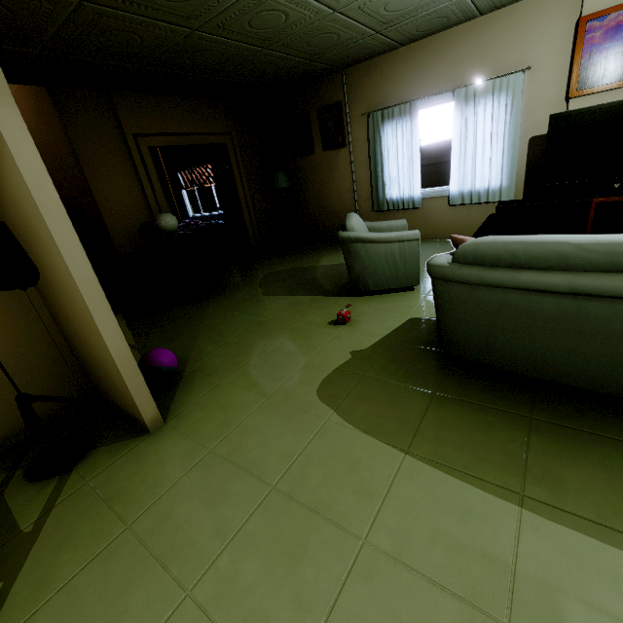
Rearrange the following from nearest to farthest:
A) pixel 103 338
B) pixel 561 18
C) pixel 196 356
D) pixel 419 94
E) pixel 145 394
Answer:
pixel 103 338 → pixel 145 394 → pixel 196 356 → pixel 561 18 → pixel 419 94

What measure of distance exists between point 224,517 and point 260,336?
1.79 meters

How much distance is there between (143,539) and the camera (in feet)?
4.67

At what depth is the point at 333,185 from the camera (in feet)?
19.8

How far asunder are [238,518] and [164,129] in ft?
17.3

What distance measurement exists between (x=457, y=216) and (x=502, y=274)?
3.87 meters

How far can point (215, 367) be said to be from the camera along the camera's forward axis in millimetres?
2697

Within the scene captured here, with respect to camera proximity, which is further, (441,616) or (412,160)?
(412,160)

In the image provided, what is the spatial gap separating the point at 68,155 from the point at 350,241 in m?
3.86

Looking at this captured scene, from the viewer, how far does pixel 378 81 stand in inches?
191

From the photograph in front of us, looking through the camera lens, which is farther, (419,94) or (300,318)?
(419,94)

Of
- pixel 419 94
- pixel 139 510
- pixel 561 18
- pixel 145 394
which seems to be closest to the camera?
pixel 139 510

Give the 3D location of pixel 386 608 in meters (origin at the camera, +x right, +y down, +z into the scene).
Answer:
(0.26, 1.02, 1.07)

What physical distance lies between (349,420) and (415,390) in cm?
48

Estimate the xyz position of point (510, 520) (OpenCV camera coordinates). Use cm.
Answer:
(80, 84, 125)

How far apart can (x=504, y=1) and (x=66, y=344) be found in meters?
5.74

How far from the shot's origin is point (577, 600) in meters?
1.01

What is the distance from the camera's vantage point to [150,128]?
453cm

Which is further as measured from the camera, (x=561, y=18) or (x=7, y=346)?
(x=561, y=18)

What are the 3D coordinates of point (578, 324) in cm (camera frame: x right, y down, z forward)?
(134, 7, 156)

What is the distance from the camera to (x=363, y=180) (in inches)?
222

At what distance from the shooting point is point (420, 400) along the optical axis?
1936 millimetres

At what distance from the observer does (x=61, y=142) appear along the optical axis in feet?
13.1
